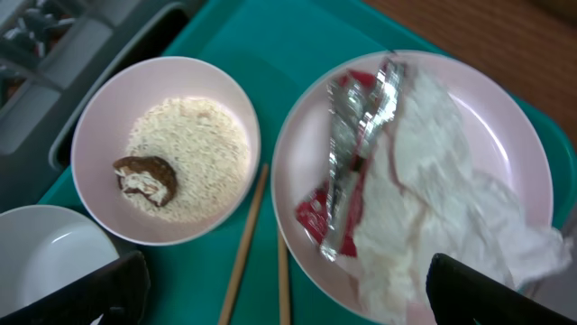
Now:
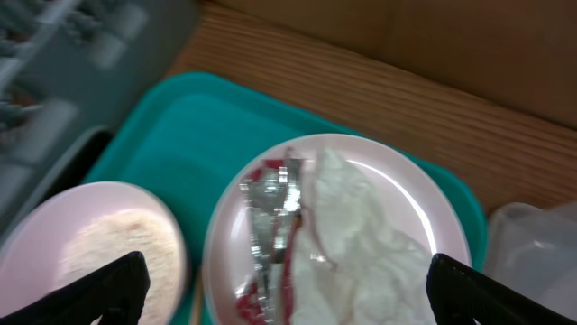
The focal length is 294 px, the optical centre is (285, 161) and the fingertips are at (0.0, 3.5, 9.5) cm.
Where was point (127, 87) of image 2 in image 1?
out of view
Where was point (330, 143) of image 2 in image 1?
[423, 65]
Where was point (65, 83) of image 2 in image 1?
out of view
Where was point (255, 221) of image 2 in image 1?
[334, 129]
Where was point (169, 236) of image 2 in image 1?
[237, 131]
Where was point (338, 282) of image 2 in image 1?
[405, 205]
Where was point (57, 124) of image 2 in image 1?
out of view
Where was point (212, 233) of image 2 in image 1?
[282, 135]
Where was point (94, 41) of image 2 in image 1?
out of view
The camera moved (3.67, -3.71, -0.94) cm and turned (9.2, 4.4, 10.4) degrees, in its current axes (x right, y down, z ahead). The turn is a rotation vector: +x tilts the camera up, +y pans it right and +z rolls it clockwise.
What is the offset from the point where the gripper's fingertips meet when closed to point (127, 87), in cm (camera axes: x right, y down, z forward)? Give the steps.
Same point in image 1: out of view, so can't triangulate
Depth by eye: about 25.9 cm
Right of the camera: about -14.1 cm
Down from the camera: about -6.6 cm
Offset = (right, down, depth) - fingertips = (-14.1, -6.6, 25.9) - (0.0, 3.5, 9.5) = (-14.1, -10.1, 16.4) cm
Between the fingers? no
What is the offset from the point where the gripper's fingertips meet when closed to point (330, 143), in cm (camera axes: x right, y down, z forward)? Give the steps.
Same point in image 1: (423, 65)
Lens distortion: small
Without the rotation = (423, 65) rotated by (-9.2, -4.4, -10.4) degrees = (377, 97)
Parallax in x = 377 - 330 = 47 px
Pixels from centre = 377 - 285 = 92 px
Depth = (focal length * move right - pixels from centre * move ahead) / parallax = (294 * 3.67 - 92 * (-0.94)) / 47 = (1078.98 - (-86.48)) / 47 = 1165.46 / 47 = 24.8 cm
Right of the camera = (x - centre x) * depth / focal length = (330 - 285) * 24.8 / 294 = 3.8 cm
Down from the camera = (y - centre y) * depth / focal length = (143 - 161) * 24.8 / 294 = -1.5 cm
Offset = (right, down, depth) - fingertips = (3.8, -1.5, 24.8) - (0.0, 3.5, 9.5) = (3.8, -5.0, 15.3) cm
Between the fingers? no
